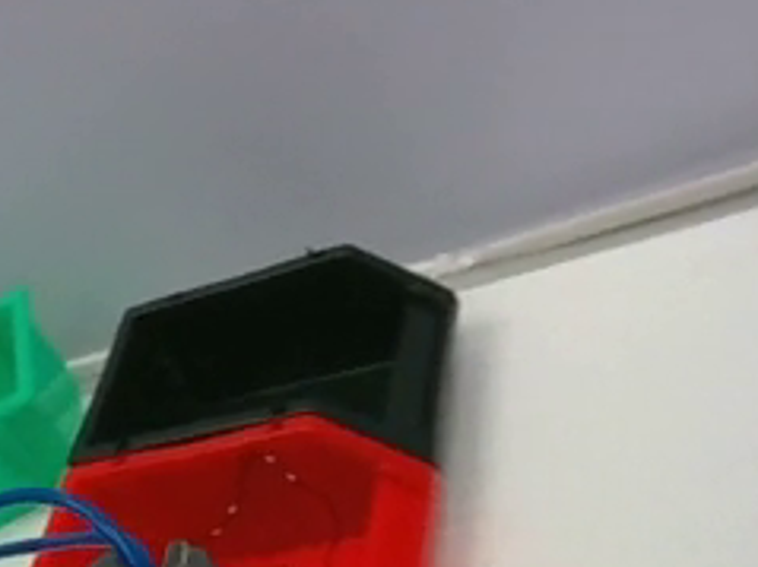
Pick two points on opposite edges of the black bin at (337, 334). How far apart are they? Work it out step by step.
True size ≈ 18.1 cm
Edges: (109, 354), (445, 354)
Apparent size = 445 − 109 = 336 px
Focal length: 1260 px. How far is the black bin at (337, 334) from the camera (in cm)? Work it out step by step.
Distance = focal length × true size ÷ apparent size = 1260 × 18.1 ÷ 336 = 67.9 cm
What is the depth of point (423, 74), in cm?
65.6
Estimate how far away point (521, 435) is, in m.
0.597
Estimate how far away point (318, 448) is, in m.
0.562
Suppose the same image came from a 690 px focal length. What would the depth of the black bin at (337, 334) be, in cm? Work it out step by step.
Distance = focal length × true size ÷ apparent size = 690 × 18.1 ÷ 336 = 37.2 cm
